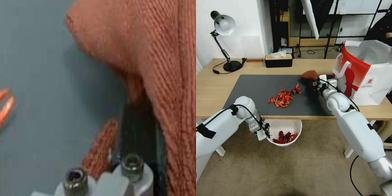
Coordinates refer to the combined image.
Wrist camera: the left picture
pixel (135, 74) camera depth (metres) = 0.140
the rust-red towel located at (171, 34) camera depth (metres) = 0.117
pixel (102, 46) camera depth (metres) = 0.160
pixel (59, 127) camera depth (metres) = 0.194
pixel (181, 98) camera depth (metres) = 0.111
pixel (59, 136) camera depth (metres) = 0.190
